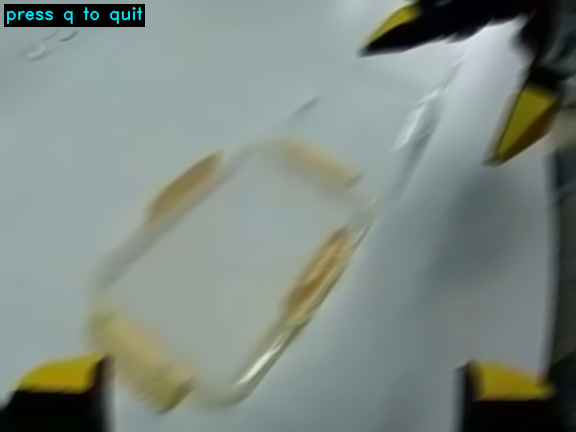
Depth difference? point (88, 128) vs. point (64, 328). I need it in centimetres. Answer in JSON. {"value_cm": 10.5}
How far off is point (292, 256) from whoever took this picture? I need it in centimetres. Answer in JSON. {"value_cm": 23.2}
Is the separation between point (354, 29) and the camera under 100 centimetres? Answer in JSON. {"value": true}
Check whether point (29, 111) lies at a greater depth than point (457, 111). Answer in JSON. {"value": false}
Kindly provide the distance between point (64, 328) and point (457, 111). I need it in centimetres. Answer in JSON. {"value_cm": 42.2}
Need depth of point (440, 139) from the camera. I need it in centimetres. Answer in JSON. {"value_cm": 34.3}
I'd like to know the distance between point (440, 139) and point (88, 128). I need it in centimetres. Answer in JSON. {"value_cm": 32.6}
